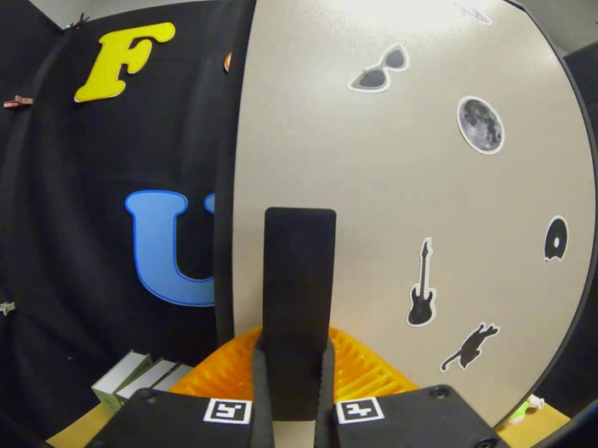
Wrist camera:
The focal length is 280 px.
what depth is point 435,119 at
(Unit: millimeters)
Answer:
147
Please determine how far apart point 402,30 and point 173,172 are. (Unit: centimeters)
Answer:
51.4
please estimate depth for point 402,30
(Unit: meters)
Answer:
0.143
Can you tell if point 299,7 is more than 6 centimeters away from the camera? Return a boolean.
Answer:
True
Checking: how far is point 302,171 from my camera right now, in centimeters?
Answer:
14.5
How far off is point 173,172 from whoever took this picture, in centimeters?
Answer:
52.3
